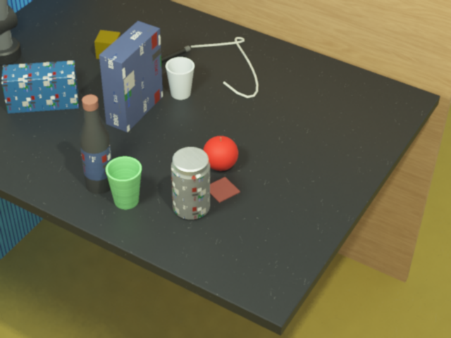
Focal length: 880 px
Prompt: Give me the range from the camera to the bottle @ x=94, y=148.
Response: Roughly 1.77 m from the viewpoint.

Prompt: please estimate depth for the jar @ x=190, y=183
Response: Depth: 1.73 m.

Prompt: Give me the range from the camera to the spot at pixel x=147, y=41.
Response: Somewhere near 1.93 m.

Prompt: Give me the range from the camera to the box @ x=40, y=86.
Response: Close to 2.00 m.

